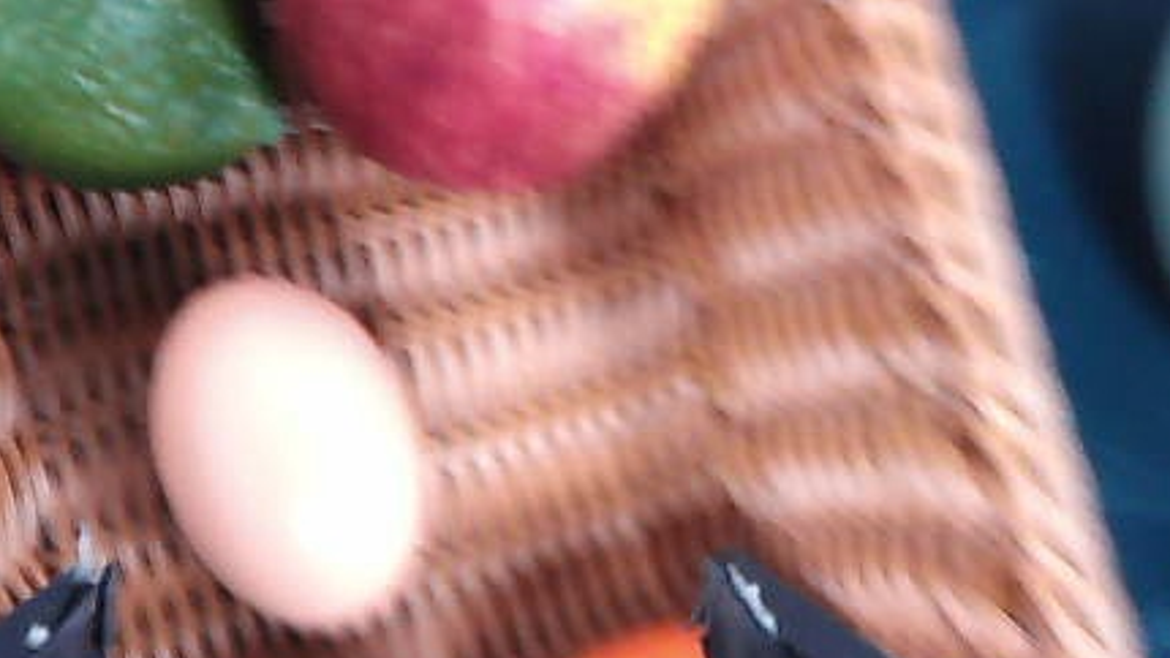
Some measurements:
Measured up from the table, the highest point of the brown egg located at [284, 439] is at 5.0 cm.
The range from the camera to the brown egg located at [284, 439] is 19.5 cm.
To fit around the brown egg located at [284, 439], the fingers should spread 4.4 cm.
